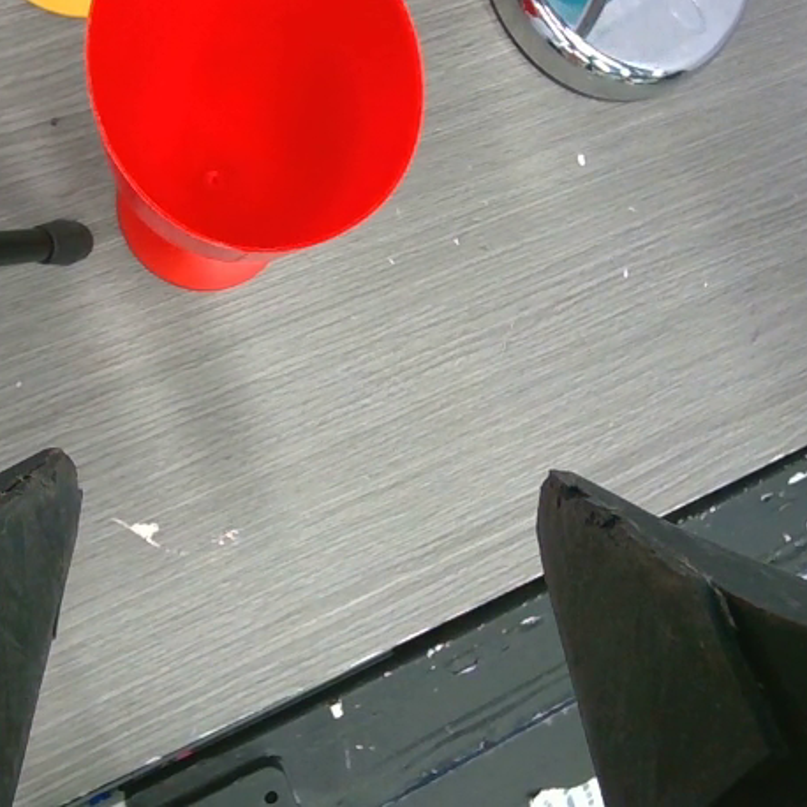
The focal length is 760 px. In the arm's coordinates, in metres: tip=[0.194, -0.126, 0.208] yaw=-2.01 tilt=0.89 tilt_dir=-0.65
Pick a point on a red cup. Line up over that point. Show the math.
Red cup: at (256, 71)
Going straight down, the gripper lands at: (207, 424)
Offset right in the picture: about 0.004 m
Offset up in the picture: about 0.116 m
Picture right, in the arm's axes = (cos(yaw), sin(yaw)) = (cos(-2.01), sin(-2.01)) = (-0.425, -0.905)
Picture up, in the arm's axes = (-sin(yaw), cos(yaw)) = (0.905, -0.425)
Move = offset right * picture right + offset up * picture up = 0.004 * (-0.425, -0.905) + 0.116 * (0.905, -0.425) = (0.103, -0.053) m
New position = tip + move = (0.194, -0.126) + (0.103, -0.053) = (0.297, -0.179) m
Distance to move = sqrt(0.103^2 + (-0.053)^2) = 0.116 m
Already lined up (within 0.02 m)? 0.116 >= 0.02, so no
